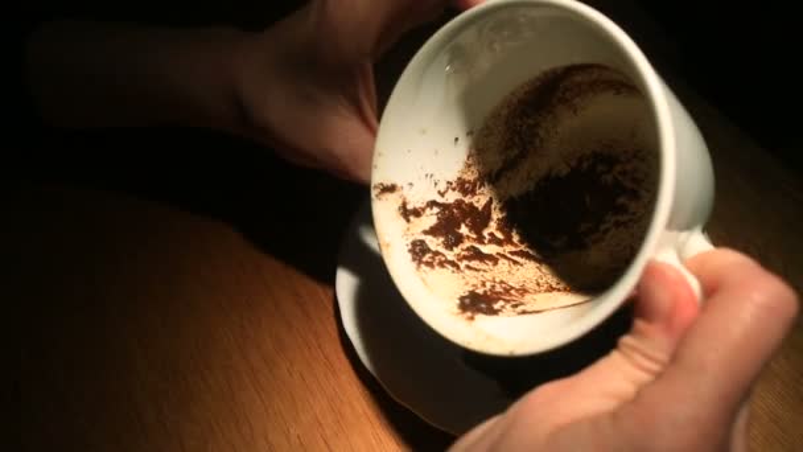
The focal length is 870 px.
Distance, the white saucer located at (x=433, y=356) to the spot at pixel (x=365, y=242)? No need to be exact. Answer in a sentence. The segment joining the white saucer located at (x=433, y=356) and the spot at pixel (x=365, y=242) has a length of 5 cm.
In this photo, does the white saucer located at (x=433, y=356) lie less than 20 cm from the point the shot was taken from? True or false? false
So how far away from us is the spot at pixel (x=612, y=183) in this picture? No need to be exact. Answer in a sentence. The photo places the spot at pixel (x=612, y=183) at a depth of 30 cm.
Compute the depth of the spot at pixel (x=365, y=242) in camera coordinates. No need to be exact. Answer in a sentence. From where the picture was taken, the spot at pixel (x=365, y=242) is about 33 cm away.
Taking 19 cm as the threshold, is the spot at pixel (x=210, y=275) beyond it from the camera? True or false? true
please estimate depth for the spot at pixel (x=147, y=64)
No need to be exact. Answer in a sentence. Measured from the camera, the spot at pixel (x=147, y=64) is 32 cm away.
